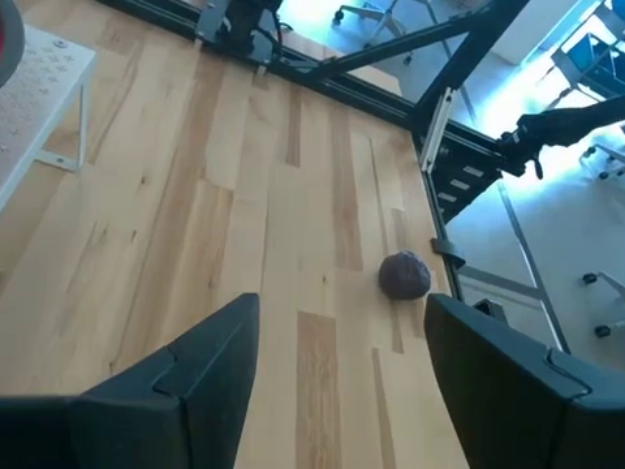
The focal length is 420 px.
Could you estimate how far the spot at pixel (388, 21) is from the camera?
322.0 centimeters.
Report the point-to-point distance between the spot at pixel (202, 121) and the spot at pixel (188, 54).
15.6 centimeters.
Find the depth of the spot at pixel (37, 18).
55.0 centimeters.
Find the depth of the spot at pixel (188, 54).
65.3 centimeters.
